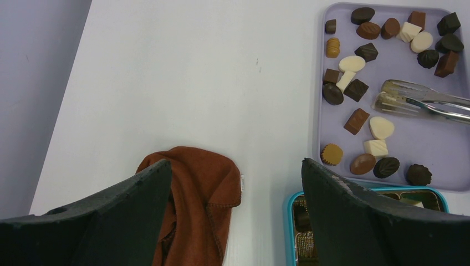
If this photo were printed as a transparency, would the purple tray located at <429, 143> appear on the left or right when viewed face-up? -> right
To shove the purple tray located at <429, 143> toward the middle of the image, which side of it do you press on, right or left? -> right
